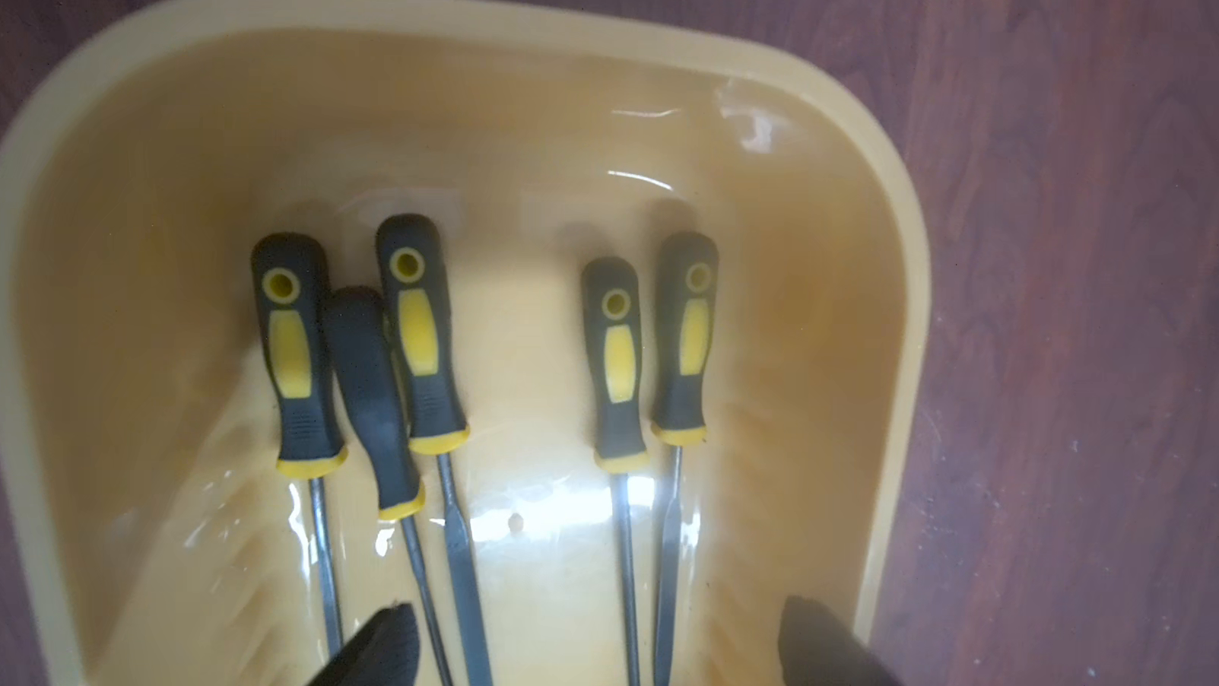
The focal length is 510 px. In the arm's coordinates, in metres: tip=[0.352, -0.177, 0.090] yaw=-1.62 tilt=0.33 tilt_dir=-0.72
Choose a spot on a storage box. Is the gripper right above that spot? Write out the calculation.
Storage box: at (904, 304)
Spot straight below the gripper: (556, 440)
Offset right in the image ≈ 0.068 m
Offset up in the image ≈ 0.050 m
Image right, in the arm's axes = (cos(yaw), sin(yaw)) = (cos(-1.62), sin(-1.62)) = (-0.049, -0.999)
Image up, in the arm's axes = (-sin(yaw), cos(yaw)) = (0.999, -0.049)
Move = offset right * image right + offset up * image up = 0.068 * (-0.049, -0.999) + 0.050 * (0.999, -0.049) = (0.047, -0.070) m
Target = tip + move = (0.352, -0.177) + (0.047, -0.070) = (0.399, -0.247) m
Length of the move = sqrt(0.047^2 + (-0.070)^2) = 0.084 m
Lined up (within 0.02 m)? 0.084 >= 0.02, so no
